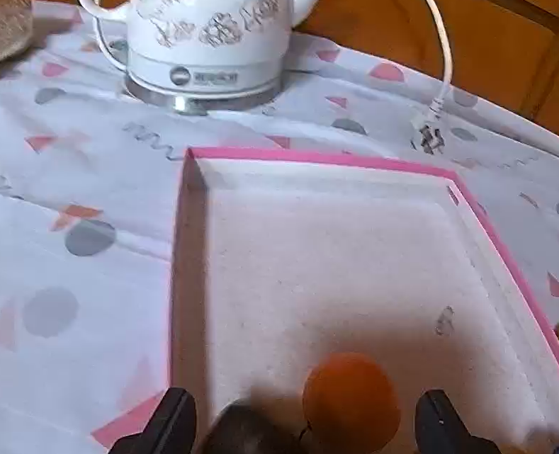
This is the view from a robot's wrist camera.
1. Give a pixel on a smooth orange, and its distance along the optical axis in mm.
column 351, row 403, 140 mm
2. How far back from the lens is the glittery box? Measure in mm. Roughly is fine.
I can't see the glittery box here.
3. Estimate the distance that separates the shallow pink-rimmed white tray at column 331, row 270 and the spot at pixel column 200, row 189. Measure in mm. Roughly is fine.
Roughly 99 mm.
